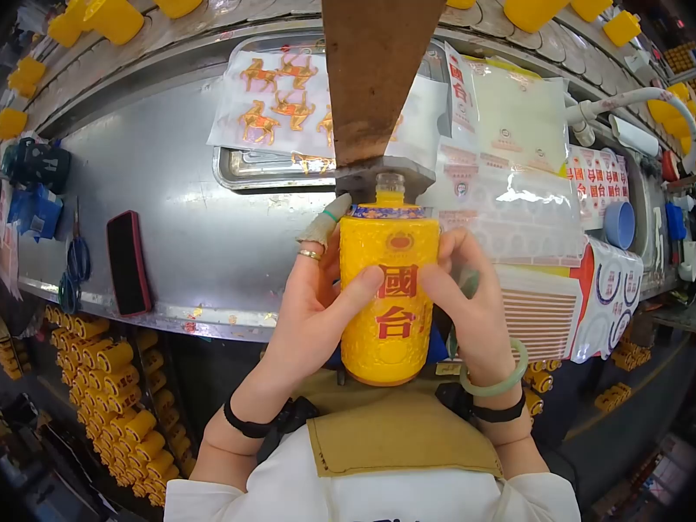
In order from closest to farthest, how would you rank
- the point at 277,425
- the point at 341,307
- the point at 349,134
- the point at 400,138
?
the point at 349,134, the point at 341,307, the point at 277,425, the point at 400,138

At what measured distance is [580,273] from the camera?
0.34 m

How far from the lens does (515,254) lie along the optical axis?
331mm

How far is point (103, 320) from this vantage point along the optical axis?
0.73 metres

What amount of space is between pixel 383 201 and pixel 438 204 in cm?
12.8

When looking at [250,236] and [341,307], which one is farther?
[250,236]

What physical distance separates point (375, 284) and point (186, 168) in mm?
332

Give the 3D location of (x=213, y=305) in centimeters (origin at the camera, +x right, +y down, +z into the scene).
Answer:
(-19.0, 6.4, 34.1)

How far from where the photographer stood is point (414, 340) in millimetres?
219

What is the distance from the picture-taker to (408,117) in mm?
322

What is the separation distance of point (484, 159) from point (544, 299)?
0.24m

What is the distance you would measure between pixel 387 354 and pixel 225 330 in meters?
0.24

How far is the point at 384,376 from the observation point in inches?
8.90

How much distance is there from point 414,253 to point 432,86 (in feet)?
0.95

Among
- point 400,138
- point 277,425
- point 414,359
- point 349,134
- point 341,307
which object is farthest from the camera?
point 400,138

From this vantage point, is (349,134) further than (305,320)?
No

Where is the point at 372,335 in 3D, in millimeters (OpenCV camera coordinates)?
(21, 62, 216)

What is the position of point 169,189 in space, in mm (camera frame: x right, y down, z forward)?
(-271, -106, 331)

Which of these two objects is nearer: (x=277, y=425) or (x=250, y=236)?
(x=277, y=425)

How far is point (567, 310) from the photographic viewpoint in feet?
1.12

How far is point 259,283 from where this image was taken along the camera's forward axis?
341 millimetres

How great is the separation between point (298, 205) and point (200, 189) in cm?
15.1

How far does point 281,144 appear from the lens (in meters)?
0.33
